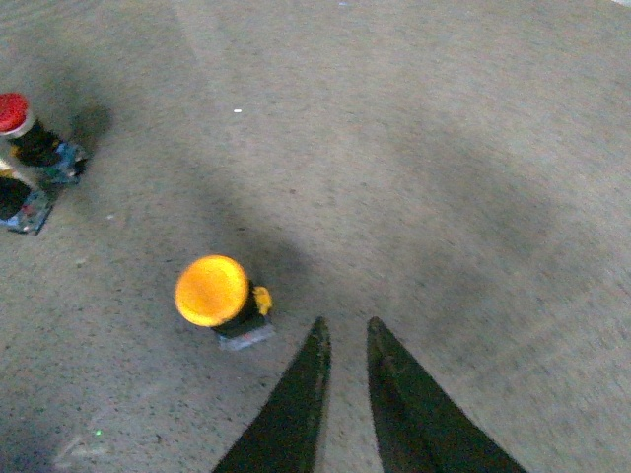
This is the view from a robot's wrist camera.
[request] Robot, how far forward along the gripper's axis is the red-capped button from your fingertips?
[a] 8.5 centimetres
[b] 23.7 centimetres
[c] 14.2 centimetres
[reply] [b]
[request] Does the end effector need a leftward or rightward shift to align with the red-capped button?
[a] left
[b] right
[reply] [a]
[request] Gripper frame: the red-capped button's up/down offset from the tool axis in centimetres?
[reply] 1.0 centimetres up
